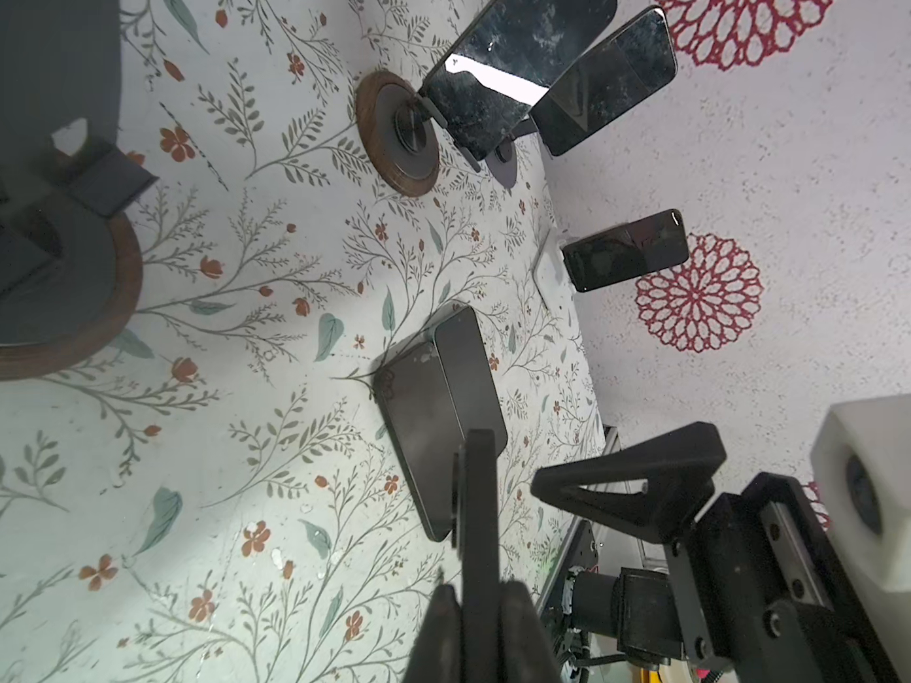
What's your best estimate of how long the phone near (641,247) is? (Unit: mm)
I'd guess 147 millimetres.

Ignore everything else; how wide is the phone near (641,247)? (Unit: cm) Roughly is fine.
My estimate is 7 centimetres.

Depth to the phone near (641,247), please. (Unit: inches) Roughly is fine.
Roughly 21 inches from the viewpoint.

